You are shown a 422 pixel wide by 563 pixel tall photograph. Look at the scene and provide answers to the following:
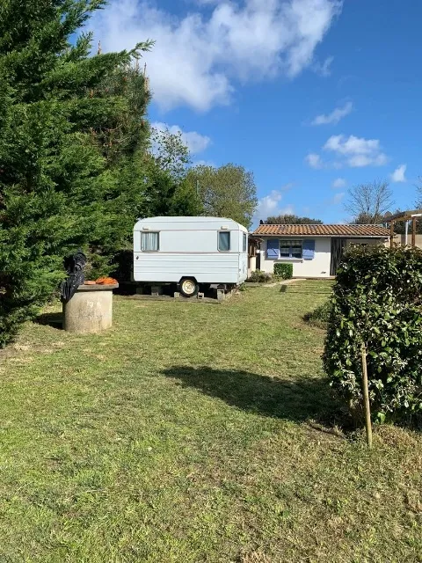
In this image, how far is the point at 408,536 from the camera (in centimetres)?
218

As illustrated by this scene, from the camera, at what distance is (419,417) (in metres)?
3.58

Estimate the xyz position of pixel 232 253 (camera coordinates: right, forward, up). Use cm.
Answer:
(62, 1248, 80)

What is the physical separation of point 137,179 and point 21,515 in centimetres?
1168

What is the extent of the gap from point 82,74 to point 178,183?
12.9 meters

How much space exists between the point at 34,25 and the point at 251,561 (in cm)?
621

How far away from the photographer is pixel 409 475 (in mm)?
2777

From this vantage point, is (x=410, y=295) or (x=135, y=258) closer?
(x=410, y=295)

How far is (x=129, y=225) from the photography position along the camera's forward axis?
13.5 m

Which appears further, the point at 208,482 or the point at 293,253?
the point at 293,253

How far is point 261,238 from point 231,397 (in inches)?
789

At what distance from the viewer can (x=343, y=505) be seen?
244cm

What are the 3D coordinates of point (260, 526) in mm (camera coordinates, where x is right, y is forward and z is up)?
(257, 2242, -1267)

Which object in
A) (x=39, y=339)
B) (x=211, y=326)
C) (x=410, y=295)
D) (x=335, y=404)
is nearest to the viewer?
(x=410, y=295)

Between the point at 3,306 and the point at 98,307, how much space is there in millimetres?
1963

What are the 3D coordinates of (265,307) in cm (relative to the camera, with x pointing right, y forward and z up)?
(142, 1135, -68)

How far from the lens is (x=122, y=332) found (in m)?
7.64

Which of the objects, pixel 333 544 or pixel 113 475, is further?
pixel 113 475

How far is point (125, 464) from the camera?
2.86 metres

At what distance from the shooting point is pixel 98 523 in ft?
7.37

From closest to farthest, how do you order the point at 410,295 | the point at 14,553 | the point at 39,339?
the point at 14,553, the point at 410,295, the point at 39,339

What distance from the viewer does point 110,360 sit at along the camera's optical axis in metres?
5.71

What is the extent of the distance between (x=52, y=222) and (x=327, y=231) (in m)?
20.1
